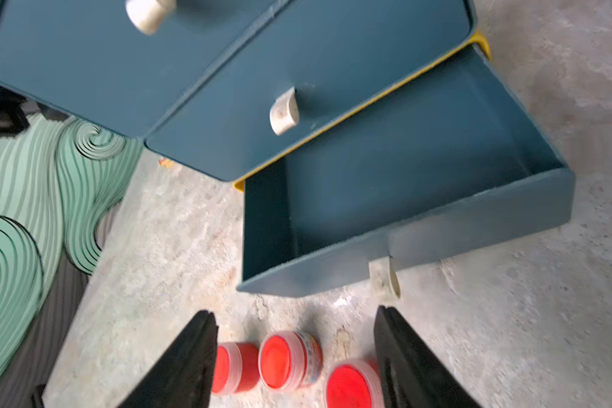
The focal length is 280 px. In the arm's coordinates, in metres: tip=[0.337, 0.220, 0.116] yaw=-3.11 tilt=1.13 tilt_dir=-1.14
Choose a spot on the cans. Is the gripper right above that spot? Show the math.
Cans: at (286, 360)
Spot straight below the gripper: (409, 329)
Gap right in the picture ~ -0.072 m
Gap up in the picture ~ -0.016 m
Picture right, in the arm's axes = (cos(yaw), sin(yaw)) = (cos(-3.11), sin(-3.11)) = (-1.000, -0.032)
Picture up, in the arm's axes = (-sin(yaw), cos(yaw)) = (0.032, -1.000)
Move = gap right * picture right + gap up * picture up = -0.072 * (-1.000, -0.032) + (-0.016) * (0.032, -1.000) = (0.071, 0.018) m
Target = tip + move = (0.337, 0.220) + (0.071, 0.018) = (0.408, 0.238) m
Distance to move = sqrt(0.071**2 + 0.018**2) = 0.073 m
Lined up (within 0.02 m)? 0.073 >= 0.02, so no
